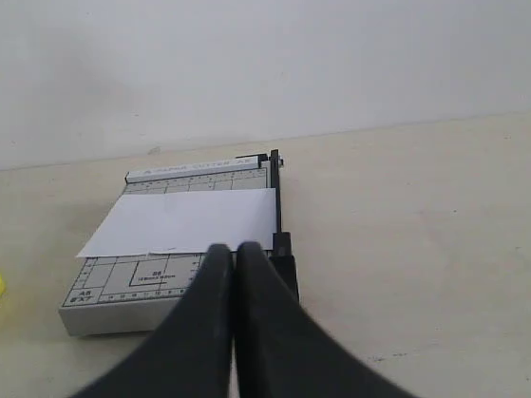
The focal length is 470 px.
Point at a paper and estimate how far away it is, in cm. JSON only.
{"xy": [183, 222], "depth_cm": 47.0}
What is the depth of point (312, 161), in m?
0.623
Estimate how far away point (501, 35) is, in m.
0.613
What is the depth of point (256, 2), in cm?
61.4
